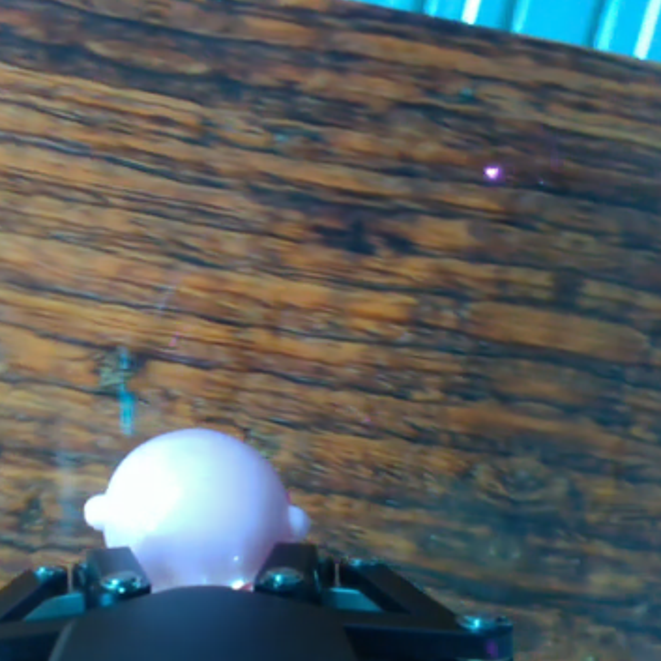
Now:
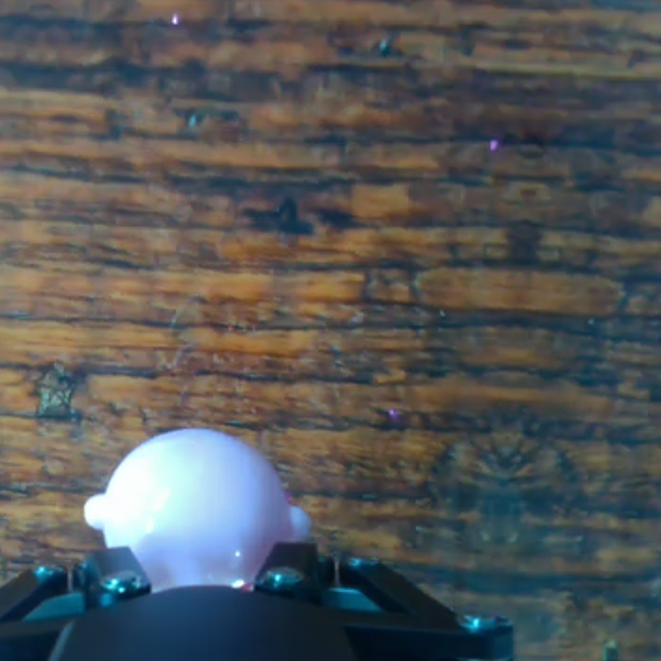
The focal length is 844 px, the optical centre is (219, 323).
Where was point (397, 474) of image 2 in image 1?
[421, 485]
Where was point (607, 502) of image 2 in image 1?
[605, 531]
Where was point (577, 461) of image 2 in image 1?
[584, 491]
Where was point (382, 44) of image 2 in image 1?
[465, 90]
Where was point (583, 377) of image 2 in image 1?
[601, 416]
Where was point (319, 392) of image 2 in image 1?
[359, 401]
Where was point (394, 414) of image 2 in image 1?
[425, 430]
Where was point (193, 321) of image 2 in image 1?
[253, 321]
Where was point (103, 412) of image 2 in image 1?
[158, 396]
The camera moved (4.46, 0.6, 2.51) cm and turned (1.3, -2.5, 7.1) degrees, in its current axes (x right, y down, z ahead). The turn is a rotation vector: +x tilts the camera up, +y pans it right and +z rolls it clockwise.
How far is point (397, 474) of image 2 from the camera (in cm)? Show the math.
Match in image 1: (421, 485)
Lens distortion: small
Without the rotation = (421, 485) rotated by (-1.3, 2.5, -7.1) degrees = (481, 478)
Disparity in x = 481 - 397 = 84 px
Pixels from centre = 481 - 219 = 262 px
Depth = (focal length * move right - pixels from centre * move ahead) / disparity = (844 * 4.46 - 262 * 2.51) / 84 = (3764.24 - 657.62) / 84 = 3106.62 / 84 = 37.0 cm
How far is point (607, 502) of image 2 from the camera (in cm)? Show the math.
Match in image 1: (605, 531)
Lens distortion: small
Without the rotation = (605, 531) rotated by (-1.3, 2.5, -7.1) degrees = (677, 503)
Disparity in x = 677 - 607 = 70 px
Pixels from centre = 677 - 219 = 458 px
Depth = (focal length * move right - pixels from centre * move ahead) / disparity = (844 * 4.46 - 458 * 2.51) / 70 = (3764.24 - 1149.58) / 70 = 2614.66 / 70 = 37.4 cm
